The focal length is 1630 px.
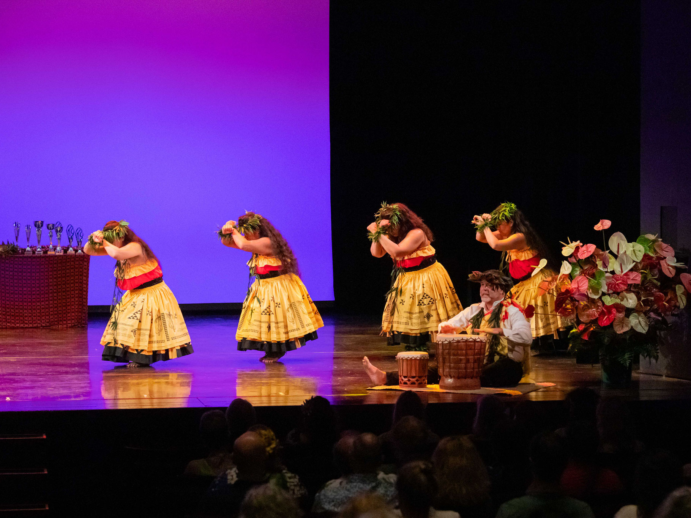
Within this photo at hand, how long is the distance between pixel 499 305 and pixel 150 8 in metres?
9.67

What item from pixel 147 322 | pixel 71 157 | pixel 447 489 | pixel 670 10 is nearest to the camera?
pixel 447 489

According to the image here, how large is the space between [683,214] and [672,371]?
3.16 feet

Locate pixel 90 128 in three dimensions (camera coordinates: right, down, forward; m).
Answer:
(-2.76, -1.42, 17.74)

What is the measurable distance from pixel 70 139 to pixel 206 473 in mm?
12263

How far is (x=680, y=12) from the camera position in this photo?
907 cm

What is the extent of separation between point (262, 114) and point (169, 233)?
5.55ft

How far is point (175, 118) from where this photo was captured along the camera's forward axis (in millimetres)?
17954

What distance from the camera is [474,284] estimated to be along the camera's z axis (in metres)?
17.5

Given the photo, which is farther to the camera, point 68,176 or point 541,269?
point 68,176

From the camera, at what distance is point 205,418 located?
620cm

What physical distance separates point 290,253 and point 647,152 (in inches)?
129

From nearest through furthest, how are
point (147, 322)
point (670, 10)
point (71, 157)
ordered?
1. point (670, 10)
2. point (147, 322)
3. point (71, 157)

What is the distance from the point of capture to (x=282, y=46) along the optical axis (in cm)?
1811

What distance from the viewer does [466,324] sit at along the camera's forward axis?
9422 mm

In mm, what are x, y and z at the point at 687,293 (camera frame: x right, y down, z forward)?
(1885, 193, 9007)

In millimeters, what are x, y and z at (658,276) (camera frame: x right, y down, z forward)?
(1699, 97, 8866)

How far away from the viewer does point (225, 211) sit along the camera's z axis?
58.9 ft

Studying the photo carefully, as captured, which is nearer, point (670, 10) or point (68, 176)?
point (670, 10)

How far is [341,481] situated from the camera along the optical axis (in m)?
5.05

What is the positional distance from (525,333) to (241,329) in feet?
10.8

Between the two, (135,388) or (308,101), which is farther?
(308,101)

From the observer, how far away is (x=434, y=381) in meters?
9.37
